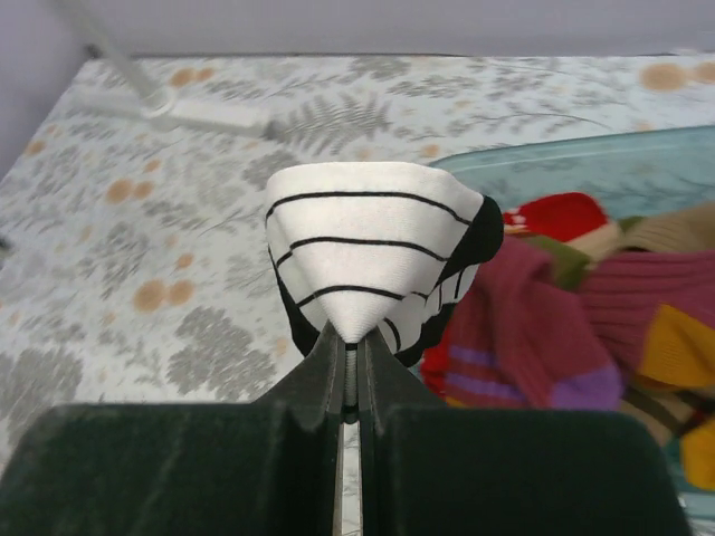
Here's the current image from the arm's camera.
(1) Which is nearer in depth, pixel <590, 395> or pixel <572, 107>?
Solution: pixel <590, 395>
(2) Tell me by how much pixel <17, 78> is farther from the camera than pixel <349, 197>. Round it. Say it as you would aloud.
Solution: fifty-six centimetres
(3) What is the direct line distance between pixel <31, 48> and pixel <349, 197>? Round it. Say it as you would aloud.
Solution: eighty-four centimetres
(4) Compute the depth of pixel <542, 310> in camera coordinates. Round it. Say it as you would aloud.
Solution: twenty-seven centimetres
